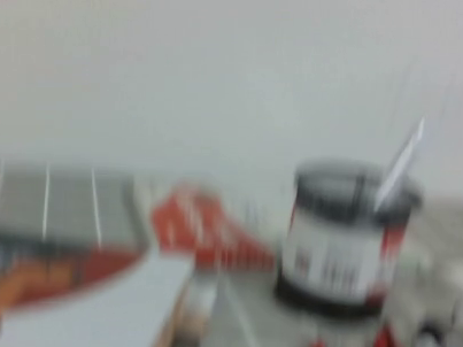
I'd like to know the width of the holder.

0.079 metres

Please tell me the depth of the holder as seen from the camera.

0.488 metres

